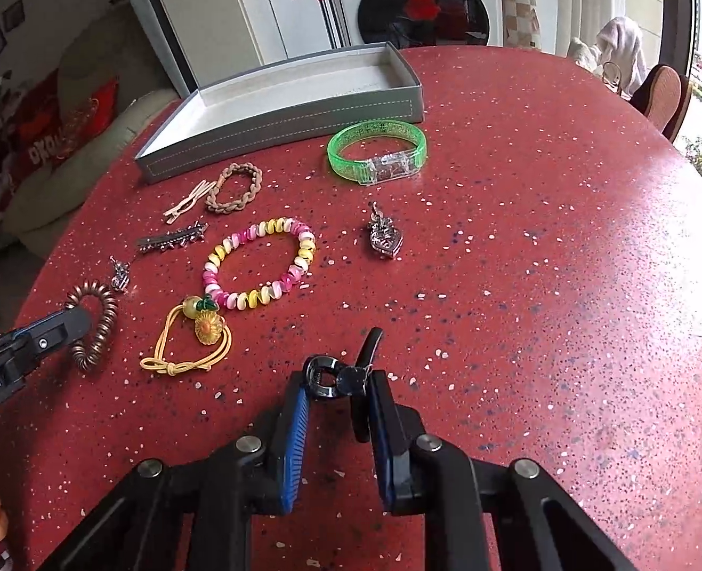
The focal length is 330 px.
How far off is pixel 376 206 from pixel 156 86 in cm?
136.4

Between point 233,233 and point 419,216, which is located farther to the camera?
point 233,233

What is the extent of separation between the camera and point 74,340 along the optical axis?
138mm

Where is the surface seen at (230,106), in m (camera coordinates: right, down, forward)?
(-0.161, -0.247, 0.379)

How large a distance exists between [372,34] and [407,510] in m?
1.337

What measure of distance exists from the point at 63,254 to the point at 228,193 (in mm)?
241

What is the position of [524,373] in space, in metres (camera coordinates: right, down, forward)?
(0.076, 0.038, 0.125)

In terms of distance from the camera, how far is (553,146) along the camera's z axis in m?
0.218

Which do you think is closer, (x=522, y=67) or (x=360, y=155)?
(x=360, y=155)

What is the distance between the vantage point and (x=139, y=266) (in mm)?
215

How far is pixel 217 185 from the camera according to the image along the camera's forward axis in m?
0.243

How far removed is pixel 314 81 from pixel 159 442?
421 mm

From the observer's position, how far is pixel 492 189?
195mm

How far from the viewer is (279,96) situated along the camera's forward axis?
13.89 inches

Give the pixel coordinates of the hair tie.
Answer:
(99, 303)

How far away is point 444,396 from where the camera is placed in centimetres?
12.7

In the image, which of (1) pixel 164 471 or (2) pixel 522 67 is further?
(2) pixel 522 67

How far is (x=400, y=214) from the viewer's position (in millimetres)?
194
